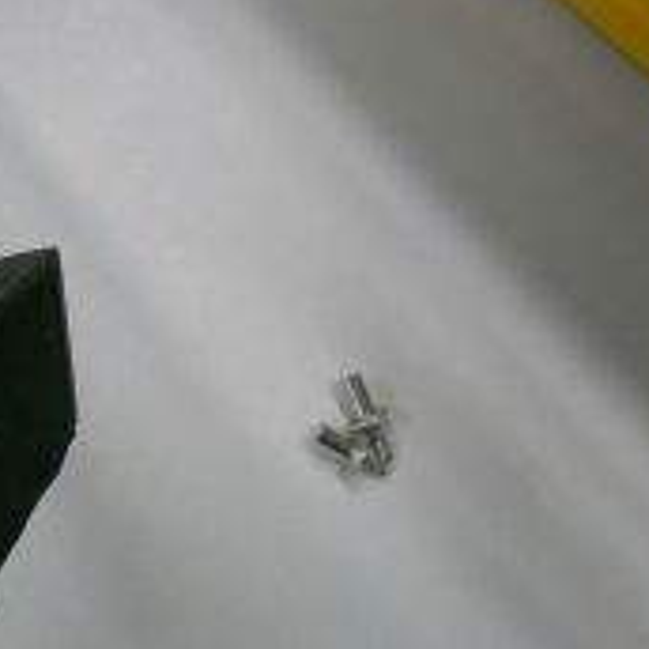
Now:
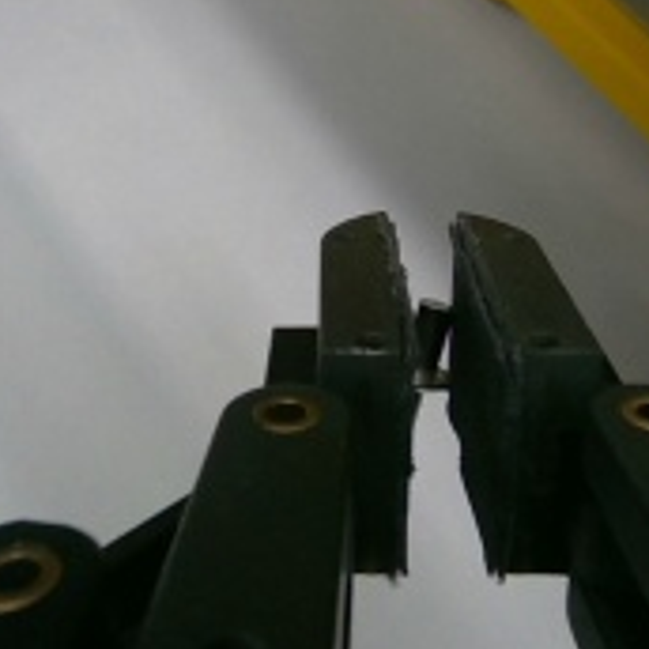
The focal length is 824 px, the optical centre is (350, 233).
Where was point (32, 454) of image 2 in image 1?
hidden
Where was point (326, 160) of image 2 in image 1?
[353, 140]
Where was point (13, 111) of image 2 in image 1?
[30, 100]
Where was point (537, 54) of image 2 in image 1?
[564, 29]
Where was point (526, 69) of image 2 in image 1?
[553, 44]
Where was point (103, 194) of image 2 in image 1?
[126, 180]
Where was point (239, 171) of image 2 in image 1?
[265, 153]
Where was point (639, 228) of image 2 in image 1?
out of view
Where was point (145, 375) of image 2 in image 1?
[175, 362]
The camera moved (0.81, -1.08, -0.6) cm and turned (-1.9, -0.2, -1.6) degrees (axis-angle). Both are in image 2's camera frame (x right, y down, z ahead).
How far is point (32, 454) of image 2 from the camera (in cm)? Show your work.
In image 1: hidden, so can't triangulate
Estimated depth ≈ 17.7 cm
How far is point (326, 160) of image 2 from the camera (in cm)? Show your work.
In image 1: (353, 140)
Lens distortion: small
With the camera's turn undone = (353, 140) rotated by (1.9, 0.2, 1.6) degrees = (359, 112)
Disparity in y = 112 − 160 = -48 px
Pixels from centre = 112 − 233 = -121 px
Depth = (focal length × move down − pixels from centre × move ahead) ÷ disparity = (824 × (-1.08) − (-121) × (-0.6)) ÷ (-48) = (-889.92 − 72.6) ÷ (-48) = -962.52 ÷ (-48) = 20.1 cm
